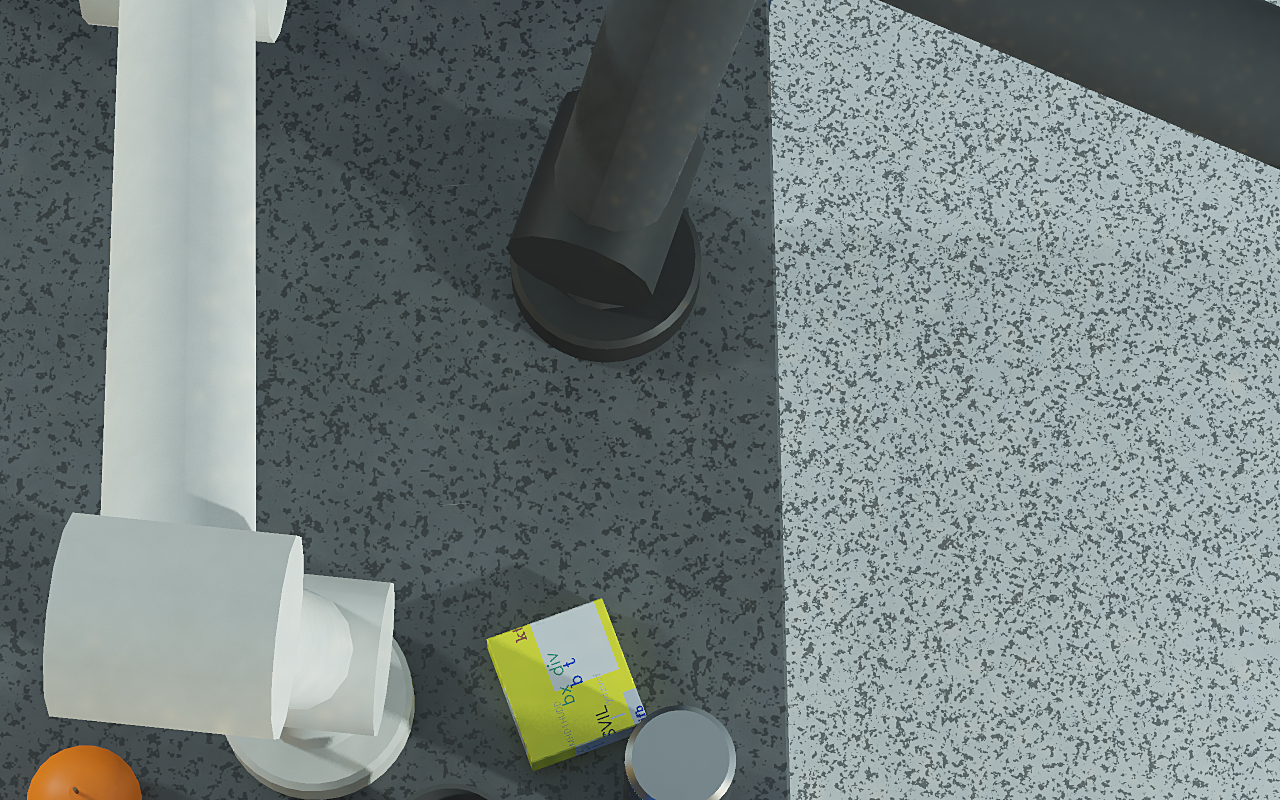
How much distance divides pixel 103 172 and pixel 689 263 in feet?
1.292

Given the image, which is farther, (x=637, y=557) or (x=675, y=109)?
(x=637, y=557)

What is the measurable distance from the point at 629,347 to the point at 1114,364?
0.829m

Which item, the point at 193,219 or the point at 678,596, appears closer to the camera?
the point at 193,219

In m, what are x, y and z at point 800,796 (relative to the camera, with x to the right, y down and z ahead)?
(0.130, 0.322, 2.864)

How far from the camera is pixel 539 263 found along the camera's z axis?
2166 millimetres

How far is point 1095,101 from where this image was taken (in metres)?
3.053

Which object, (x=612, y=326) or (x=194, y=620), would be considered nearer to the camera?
(x=194, y=620)

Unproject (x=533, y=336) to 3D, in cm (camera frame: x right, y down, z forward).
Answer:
(-6.9, -4.1, 229.0)

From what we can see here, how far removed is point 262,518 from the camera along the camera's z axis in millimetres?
2251

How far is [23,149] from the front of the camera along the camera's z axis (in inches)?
91.56

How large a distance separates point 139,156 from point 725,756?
57.3 cm

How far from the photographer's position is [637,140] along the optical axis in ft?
6.447

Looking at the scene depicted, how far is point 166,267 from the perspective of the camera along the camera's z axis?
1661mm

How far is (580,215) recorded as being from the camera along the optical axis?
2.114 metres

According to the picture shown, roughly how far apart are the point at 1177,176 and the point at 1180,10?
1.366m

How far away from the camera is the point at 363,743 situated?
2.172 meters
